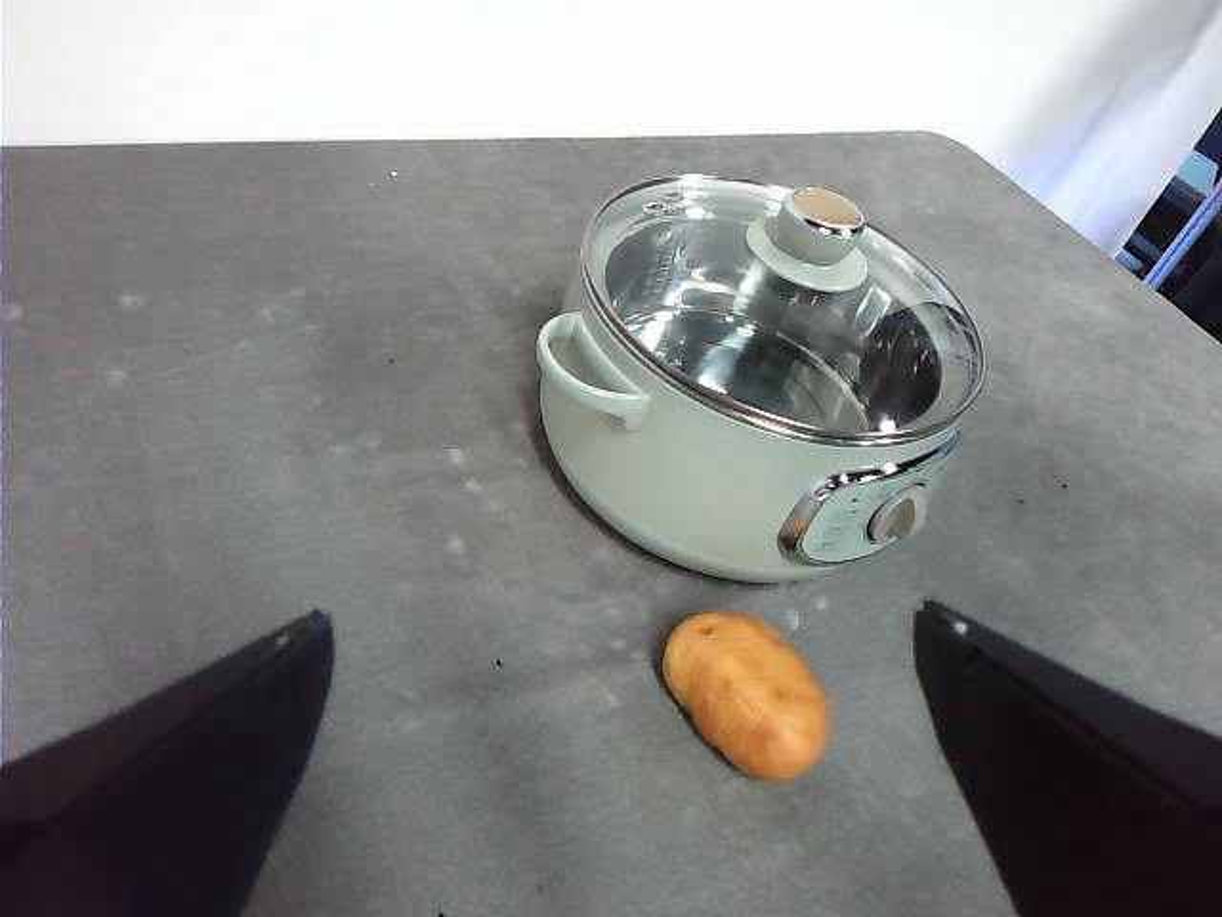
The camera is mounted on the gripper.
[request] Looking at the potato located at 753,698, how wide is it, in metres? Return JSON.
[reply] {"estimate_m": 0.062}
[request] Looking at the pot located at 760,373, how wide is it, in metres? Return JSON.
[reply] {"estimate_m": 0.222}
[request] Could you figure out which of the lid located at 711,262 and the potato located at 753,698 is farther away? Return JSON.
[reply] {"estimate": "lid"}
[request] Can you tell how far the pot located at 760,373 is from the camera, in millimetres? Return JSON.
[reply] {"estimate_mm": 598}
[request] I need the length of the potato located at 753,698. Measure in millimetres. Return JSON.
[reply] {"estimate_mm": 91}
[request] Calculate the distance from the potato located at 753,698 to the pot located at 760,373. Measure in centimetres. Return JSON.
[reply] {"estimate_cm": 25.6}
